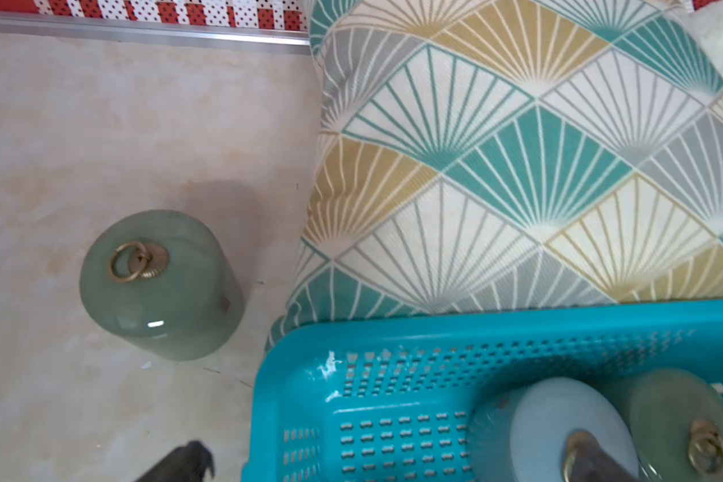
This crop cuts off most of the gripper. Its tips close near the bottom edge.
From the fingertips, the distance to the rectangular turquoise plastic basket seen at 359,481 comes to 21.5 cm.
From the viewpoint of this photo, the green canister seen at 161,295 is 22.5 cm away.
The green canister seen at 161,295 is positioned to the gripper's left.
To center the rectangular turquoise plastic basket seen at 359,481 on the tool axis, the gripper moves 1.5 cm to the left and 18.0 cm down.
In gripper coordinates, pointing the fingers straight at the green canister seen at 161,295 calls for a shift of 12.8 cm to the left and 3.7 cm down.
